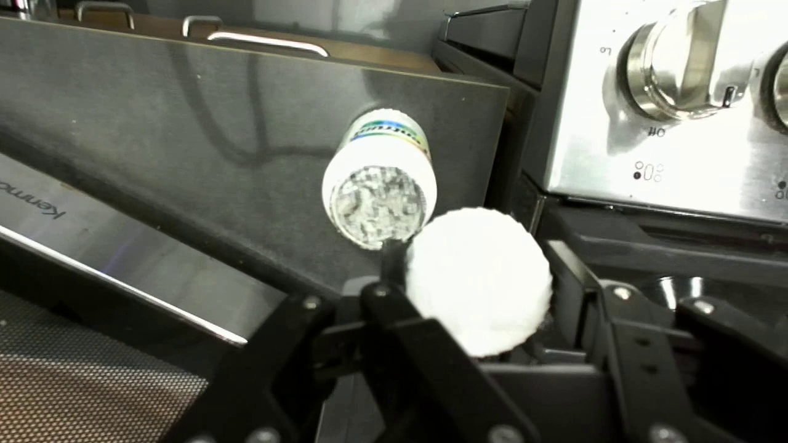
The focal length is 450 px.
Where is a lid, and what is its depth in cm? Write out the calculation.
Position in the image: (480, 285)
Opposite edges: (426, 225), (534, 332)
Size in the image = √((534 - 426)² + (332 - 225)²) = 152 px
Actual size ≈ 5.4 cm
Distance = focal length · actual size / size in the image = 450 · 5.4 / 152 = 16.0 cm
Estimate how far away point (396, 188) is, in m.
0.195
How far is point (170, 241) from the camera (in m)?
0.294
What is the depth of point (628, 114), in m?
0.211
